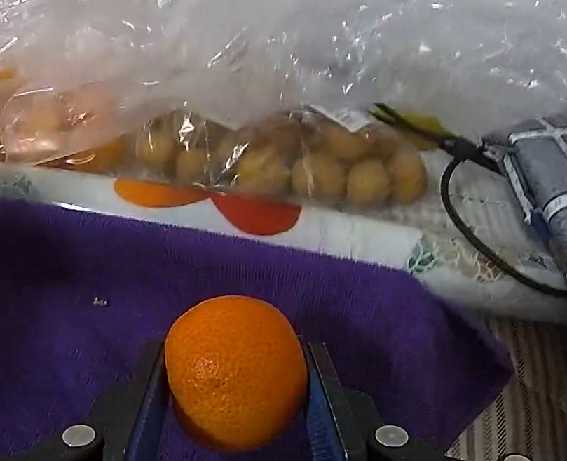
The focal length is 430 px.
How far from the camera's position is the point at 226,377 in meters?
0.095

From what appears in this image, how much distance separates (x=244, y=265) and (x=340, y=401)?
7.4 centimetres

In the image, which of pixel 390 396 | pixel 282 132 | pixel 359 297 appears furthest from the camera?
pixel 282 132

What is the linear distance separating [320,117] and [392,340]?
0.118m

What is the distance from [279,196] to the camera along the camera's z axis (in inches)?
7.97

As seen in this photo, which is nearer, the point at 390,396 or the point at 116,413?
the point at 116,413

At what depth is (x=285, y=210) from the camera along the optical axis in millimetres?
182

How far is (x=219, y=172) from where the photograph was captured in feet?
0.673

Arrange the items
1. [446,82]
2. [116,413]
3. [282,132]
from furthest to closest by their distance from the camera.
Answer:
[282,132] → [446,82] → [116,413]

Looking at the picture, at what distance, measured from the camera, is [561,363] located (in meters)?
0.178

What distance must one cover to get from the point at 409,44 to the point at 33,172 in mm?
176

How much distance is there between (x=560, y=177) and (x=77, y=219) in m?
0.212

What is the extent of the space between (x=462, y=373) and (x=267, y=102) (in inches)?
5.56

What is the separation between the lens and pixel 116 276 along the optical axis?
16.2 cm

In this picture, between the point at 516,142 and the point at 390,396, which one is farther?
the point at 516,142

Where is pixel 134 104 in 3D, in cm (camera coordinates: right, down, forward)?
(-7.3, -6.4, 20.0)

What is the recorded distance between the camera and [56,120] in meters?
0.200

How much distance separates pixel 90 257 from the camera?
160mm

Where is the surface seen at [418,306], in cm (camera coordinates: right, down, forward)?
(4.8, 2.6, 14.6)

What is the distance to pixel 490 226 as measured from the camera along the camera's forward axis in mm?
194

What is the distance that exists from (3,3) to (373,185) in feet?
0.800

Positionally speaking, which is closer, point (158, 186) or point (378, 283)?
point (378, 283)

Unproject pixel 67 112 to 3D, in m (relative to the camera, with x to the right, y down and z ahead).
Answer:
(-0.112, -0.063, 0.201)
